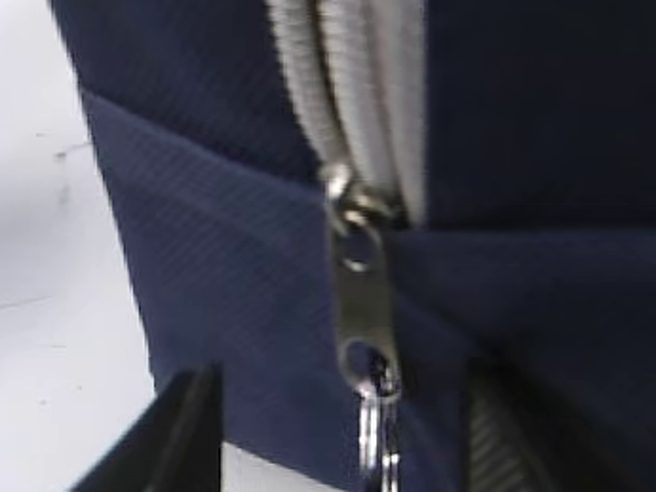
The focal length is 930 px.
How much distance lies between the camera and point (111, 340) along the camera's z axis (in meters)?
0.235

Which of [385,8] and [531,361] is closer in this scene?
[385,8]

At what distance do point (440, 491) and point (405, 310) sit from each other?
41 millimetres

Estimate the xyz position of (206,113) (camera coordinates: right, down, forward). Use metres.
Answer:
(-0.015, -0.017, 0.116)

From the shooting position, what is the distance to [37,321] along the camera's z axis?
24.3 cm

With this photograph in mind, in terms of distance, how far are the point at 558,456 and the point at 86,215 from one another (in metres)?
0.202

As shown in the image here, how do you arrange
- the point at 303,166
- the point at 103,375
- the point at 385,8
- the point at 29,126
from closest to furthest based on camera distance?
the point at 385,8, the point at 303,166, the point at 103,375, the point at 29,126

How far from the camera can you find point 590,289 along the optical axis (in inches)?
4.17

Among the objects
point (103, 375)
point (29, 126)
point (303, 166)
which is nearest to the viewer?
point (303, 166)

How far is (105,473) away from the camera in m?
0.091

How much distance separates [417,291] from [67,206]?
0.182 meters

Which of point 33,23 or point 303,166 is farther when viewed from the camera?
point 33,23

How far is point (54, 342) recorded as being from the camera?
0.237m

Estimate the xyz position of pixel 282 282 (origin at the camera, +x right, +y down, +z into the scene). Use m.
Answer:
(-0.006, 0.005, 0.131)

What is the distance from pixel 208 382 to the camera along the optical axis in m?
0.112

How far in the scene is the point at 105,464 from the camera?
0.093 metres

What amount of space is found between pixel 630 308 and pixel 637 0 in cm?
3.8

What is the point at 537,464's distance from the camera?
0.091 meters

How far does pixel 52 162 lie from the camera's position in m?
0.290

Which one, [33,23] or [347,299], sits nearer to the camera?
[347,299]

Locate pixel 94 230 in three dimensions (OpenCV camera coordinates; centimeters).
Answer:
(-6.6, -0.4, 26.5)

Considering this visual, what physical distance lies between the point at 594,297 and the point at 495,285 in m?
0.011

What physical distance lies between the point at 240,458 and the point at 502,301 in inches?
4.38
